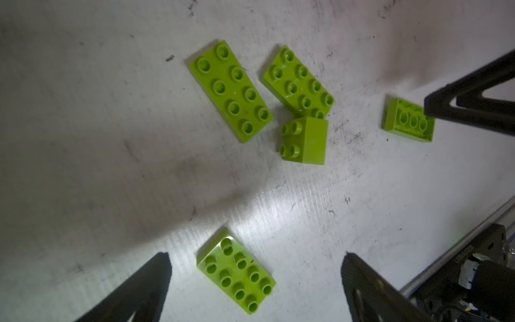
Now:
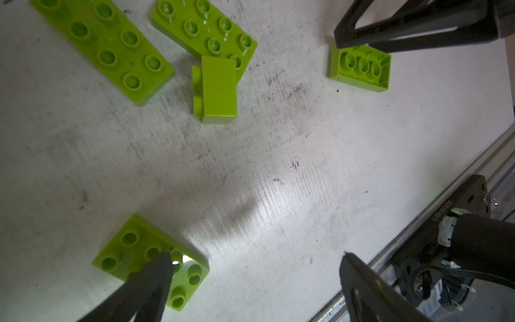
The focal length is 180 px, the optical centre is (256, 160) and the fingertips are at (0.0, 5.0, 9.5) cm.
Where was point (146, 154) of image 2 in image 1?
[240, 181]
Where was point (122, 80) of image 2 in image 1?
[240, 126]
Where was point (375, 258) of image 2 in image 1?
[401, 289]
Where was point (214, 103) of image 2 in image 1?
[309, 153]
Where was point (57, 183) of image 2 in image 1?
[178, 198]
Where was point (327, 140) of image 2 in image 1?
[374, 181]
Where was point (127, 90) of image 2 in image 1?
[242, 133]
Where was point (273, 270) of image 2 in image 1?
[319, 289]
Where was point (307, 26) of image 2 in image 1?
[370, 85]
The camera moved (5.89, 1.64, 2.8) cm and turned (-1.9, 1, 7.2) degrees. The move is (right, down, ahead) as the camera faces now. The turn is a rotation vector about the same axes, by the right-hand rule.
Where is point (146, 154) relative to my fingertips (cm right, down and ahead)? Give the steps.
Match in image 1: (240, 181)
Lens distortion: small
Corrected for the turn = (240, 181) rotated by (1.9, -1, -7.2) degrees = (239, 177)
Disparity in x = 239 - 146 = 93 px
Pixels from centre = 239 - 256 = -17 px
Depth = (focal length * move right - pixels from centre * move ahead) / disparity = (180 * 5.89 - (-17) * 2.8) / 93 = (1060.2 - (-47.6)) / 93 = 1107.8 / 93 = 11.9 cm
Right of the camera = (x - centre x) * depth / focal length = (146 - 256) * 11.9 / 180 = -7.3 cm
Down from the camera = (y - centre y) * depth / focal length = (154 - 160) * 11.9 / 180 = -0.4 cm
Offset = (right, down, depth) - fingertips = (-7.3, -0.4, 11.9) - (0.0, 5.0, 9.5) = (-7.3, -5.4, 2.4) cm
Is that point where the fingertips would close? no
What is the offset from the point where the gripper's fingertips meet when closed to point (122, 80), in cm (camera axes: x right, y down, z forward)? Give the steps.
Match in image 1: (240, 126)
Lens distortion: small
Corrected for the turn = (240, 126) rotated by (1.9, -1, -7.2) degrees = (232, 122)
Disparity in x = 232 - 122 = 110 px
Pixels from centre = 232 - 256 = -24 px
Depth = (focal length * move right - pixels from centre * move ahead) / disparity = (180 * 5.89 - (-24) * 2.8) / 110 = (1060.2 - (-67.2)) / 110 = 1127.4 / 110 = 10.2 cm
Right of the camera: about -7.6 cm
Down from the camera: about -4.3 cm
Offset = (right, down, depth) - fingertips = (-7.6, -4.3, 10.2) - (0.0, 5.0, 9.5) = (-7.6, -9.3, 0.7) cm
Is that point where the fingertips would close? no
